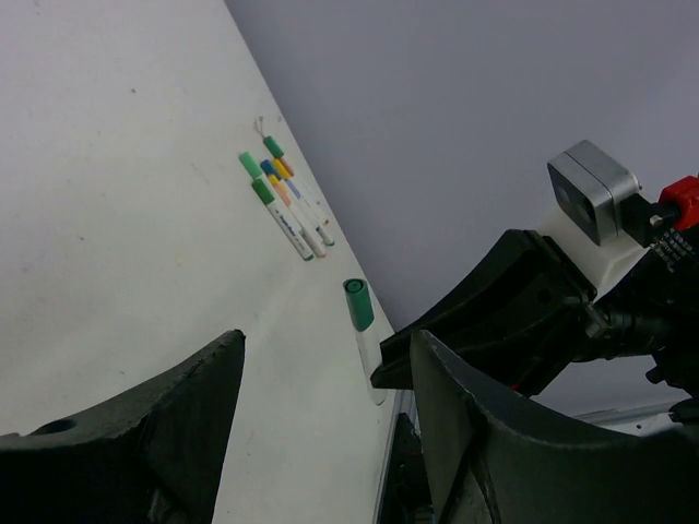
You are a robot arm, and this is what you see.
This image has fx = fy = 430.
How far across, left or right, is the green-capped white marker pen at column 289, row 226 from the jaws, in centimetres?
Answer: 7.2 centimetres left
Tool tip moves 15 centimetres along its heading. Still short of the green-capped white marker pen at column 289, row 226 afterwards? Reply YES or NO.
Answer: YES
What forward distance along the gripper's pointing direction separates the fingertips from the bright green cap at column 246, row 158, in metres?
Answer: 0.341 metres
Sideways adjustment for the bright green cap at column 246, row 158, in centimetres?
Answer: 11.7 centimetres left
